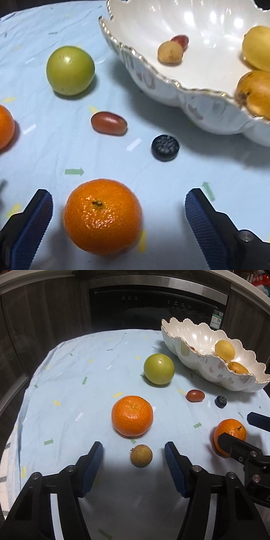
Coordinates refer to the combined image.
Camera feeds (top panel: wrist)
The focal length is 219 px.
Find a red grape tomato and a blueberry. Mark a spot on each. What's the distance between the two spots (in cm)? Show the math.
Red grape tomato: at (108, 123), depth ≈ 17.9 cm
Blueberry: at (165, 147), depth ≈ 16.3 cm
Offset across the image ≈ 4.8 cm
Depth offset = 17.9 − 16.3 = 1.6 cm
Total distance = √(offset across the image² + depth offset²) = √(4.8² + 1.6²) = 5.1 cm
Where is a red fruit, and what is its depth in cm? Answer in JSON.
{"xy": [180, 40], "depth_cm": 23.5}
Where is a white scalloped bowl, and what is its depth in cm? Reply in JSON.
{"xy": [221, 116], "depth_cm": 12.0}
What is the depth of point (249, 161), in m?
0.161
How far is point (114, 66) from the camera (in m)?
0.241
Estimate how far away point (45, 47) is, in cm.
27.7
